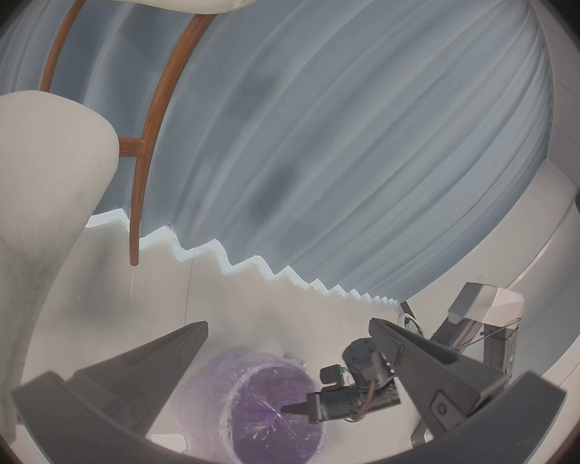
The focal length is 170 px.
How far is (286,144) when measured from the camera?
471 mm

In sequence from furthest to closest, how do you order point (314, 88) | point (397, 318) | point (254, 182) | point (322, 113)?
point (397, 318) → point (254, 182) → point (322, 113) → point (314, 88)

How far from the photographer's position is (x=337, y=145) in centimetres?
41.3

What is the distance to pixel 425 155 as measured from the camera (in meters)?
0.526

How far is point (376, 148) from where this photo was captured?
508 millimetres

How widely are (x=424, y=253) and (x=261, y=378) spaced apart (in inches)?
48.65

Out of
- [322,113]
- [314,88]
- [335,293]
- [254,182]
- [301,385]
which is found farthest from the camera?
[335,293]

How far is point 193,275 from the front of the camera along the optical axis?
537mm

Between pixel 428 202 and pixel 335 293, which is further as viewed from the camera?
pixel 335 293

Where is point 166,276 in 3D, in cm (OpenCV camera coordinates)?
(-39.3, 13.9, 46.7)

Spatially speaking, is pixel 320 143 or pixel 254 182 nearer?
pixel 320 143

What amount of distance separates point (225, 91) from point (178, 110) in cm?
12.4

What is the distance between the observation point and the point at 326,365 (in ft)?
2.052

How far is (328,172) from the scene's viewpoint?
55.8 cm

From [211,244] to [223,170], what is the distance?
38.5 centimetres

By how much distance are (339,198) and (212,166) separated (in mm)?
424

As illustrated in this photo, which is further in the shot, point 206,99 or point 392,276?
point 392,276

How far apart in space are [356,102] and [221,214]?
50.4 cm

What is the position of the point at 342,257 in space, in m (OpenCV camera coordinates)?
(0.247, 0.117, 0.792)

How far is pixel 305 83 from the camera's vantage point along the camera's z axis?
312 millimetres

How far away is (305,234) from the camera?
0.677 m

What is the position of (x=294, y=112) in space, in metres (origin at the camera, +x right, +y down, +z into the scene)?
(0.011, -0.294, 0.377)

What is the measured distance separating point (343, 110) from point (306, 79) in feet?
0.433
